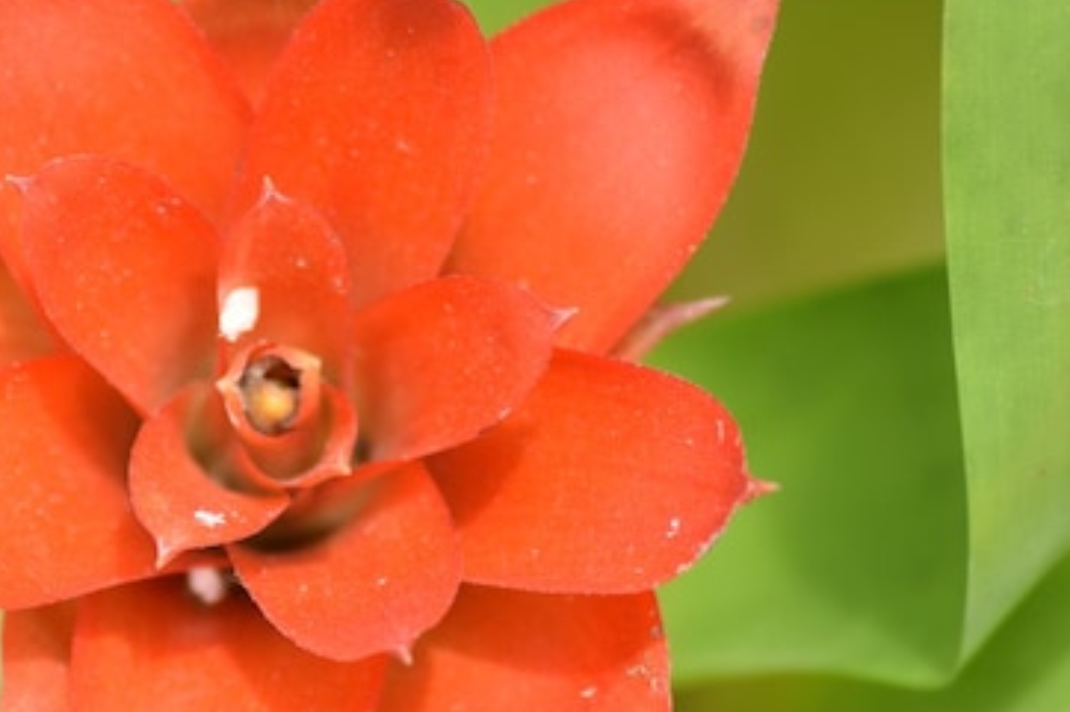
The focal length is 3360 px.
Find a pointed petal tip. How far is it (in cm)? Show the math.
Position in the image: (663, 326)
Edges: (610, 353), (725, 296)
Size in pixels = √((725 - 610)² + (353 - 296)²) = 128 px
Real size ≈ 1.0 cm
Depth = focal length · real size / size in pixels = 3360 · 1.0 / 128 = 26.2 cm
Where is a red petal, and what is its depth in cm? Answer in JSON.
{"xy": [619, 140], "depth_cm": 27.0}
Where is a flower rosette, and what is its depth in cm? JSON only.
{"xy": [288, 367], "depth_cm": 26.5}
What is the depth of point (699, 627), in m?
0.316
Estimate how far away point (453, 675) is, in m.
0.267
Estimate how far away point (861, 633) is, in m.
0.302
